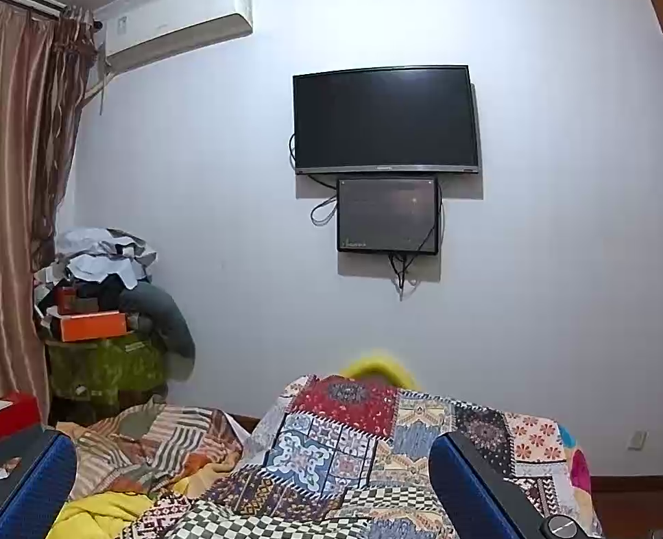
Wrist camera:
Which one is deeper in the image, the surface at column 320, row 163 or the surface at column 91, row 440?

the surface at column 320, row 163

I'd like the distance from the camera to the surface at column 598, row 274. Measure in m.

1.45 metres

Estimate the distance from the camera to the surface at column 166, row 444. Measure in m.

1.08 metres

